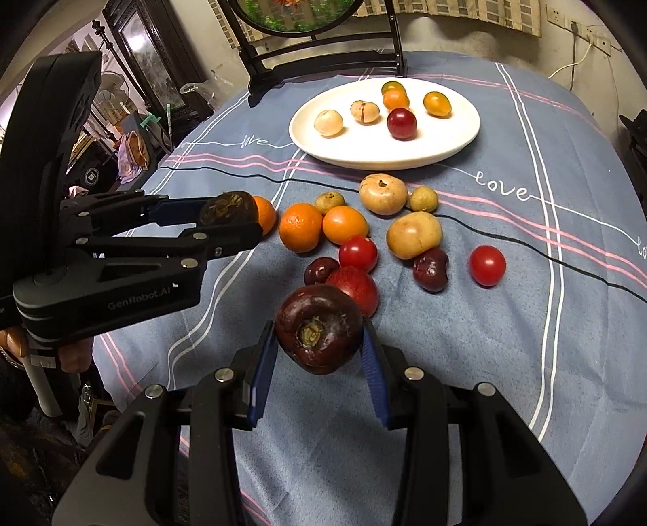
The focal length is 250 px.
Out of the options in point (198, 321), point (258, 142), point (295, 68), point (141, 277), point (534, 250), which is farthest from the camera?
point (295, 68)

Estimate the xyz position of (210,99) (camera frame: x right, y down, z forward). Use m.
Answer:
(-0.547, -0.821, 0.953)

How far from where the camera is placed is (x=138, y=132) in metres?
1.314

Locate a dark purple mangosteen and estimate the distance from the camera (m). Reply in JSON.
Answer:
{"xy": [319, 328], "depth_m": 0.107}

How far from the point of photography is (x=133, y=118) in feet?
4.133

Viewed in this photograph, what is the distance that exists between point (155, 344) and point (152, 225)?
0.223 metres

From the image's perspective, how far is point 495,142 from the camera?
22.8 cm

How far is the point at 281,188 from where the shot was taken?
11.35 inches

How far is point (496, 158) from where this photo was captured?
21.8 cm

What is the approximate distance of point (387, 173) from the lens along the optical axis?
0.815 feet

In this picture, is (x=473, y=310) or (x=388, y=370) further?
(x=473, y=310)

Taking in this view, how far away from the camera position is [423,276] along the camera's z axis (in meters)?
0.174

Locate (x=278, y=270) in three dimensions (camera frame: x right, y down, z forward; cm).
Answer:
(-3.9, 0.6, 23.3)

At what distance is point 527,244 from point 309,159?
0.266 m

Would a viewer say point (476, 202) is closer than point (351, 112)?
Yes

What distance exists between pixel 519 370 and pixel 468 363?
45 mm

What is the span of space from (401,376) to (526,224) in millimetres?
208

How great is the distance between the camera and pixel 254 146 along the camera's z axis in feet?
1.174
